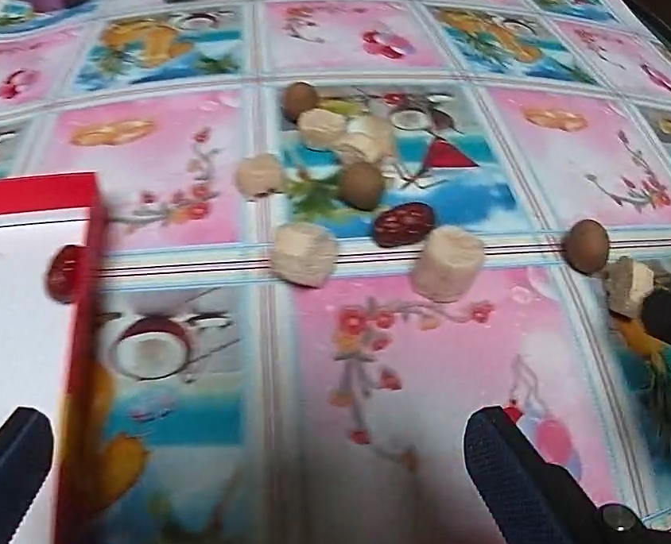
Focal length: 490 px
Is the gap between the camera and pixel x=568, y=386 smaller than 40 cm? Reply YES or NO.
YES
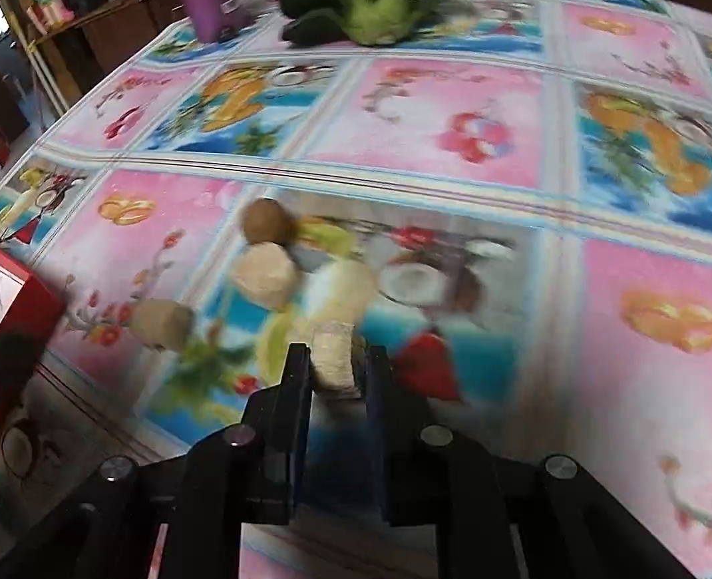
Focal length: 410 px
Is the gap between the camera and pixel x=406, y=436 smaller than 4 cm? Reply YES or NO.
NO
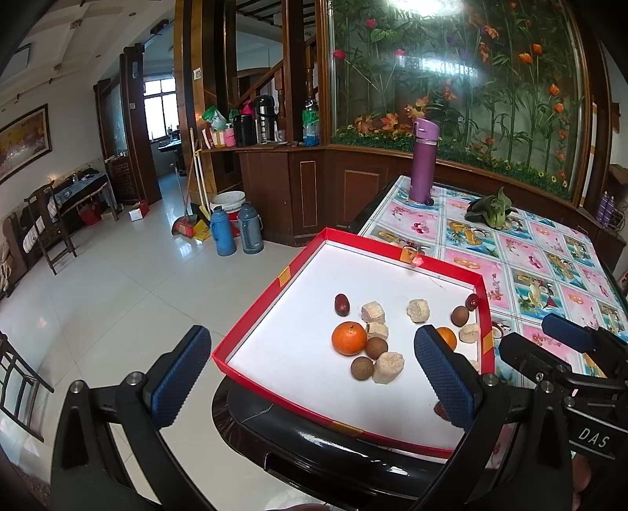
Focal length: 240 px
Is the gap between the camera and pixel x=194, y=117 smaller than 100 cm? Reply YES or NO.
NO
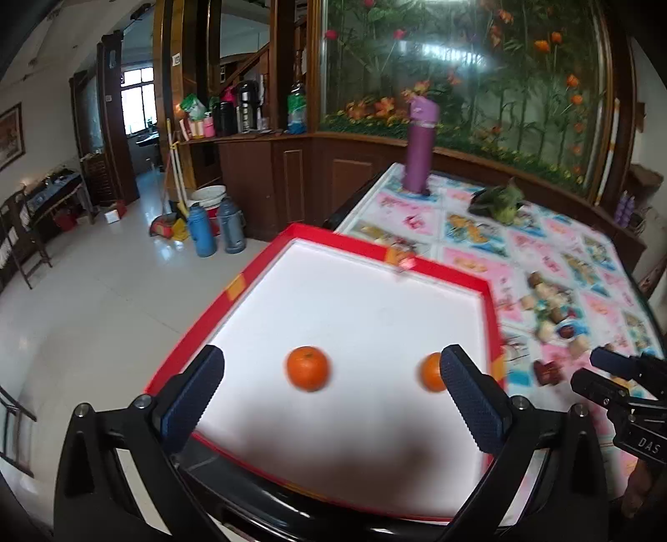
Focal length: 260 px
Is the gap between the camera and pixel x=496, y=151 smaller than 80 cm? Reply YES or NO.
NO
